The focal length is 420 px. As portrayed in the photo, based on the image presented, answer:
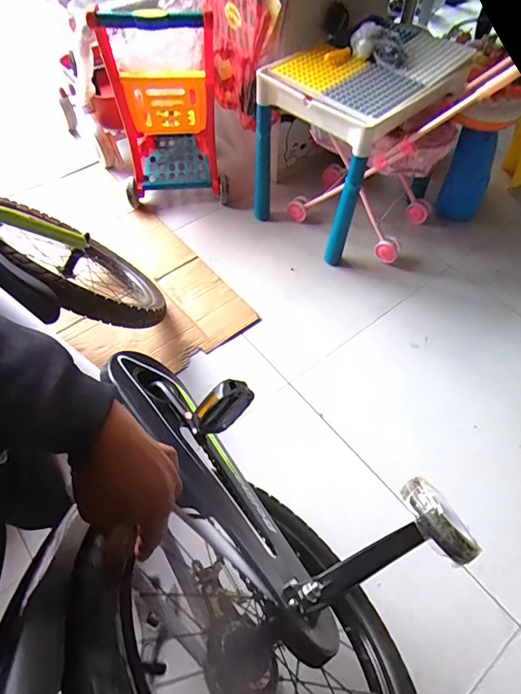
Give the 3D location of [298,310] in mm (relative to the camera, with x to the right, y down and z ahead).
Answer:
(98, -93, 1086)

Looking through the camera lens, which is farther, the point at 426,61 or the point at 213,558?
the point at 426,61

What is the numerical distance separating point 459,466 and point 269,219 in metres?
0.83

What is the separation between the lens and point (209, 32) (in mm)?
956

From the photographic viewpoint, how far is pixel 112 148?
1.29 metres

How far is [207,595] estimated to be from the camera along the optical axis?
0.52 meters

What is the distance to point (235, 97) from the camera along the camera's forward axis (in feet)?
4.03

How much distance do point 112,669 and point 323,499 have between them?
2.063ft

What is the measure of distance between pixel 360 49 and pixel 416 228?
0.47 metres

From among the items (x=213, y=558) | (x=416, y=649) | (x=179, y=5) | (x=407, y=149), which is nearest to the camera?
(x=213, y=558)

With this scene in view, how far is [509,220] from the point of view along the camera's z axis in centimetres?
126.9

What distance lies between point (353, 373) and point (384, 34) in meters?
0.80

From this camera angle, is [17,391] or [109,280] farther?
[109,280]

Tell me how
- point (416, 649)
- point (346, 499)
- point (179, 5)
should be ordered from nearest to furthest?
point (416, 649) → point (346, 499) → point (179, 5)

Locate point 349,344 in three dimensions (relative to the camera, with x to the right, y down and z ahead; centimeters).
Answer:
(21.5, -0.7, 102.2)

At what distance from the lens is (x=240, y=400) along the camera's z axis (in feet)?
1.74

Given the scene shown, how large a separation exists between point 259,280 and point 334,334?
0.861 ft

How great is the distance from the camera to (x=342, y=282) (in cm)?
113.0

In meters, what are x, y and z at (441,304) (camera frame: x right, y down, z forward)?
(0.465, -0.108, 1.083)

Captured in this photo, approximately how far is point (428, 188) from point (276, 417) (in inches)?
32.97

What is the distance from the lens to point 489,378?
970 mm

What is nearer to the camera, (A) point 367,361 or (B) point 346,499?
(B) point 346,499

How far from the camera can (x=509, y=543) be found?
31.54 inches
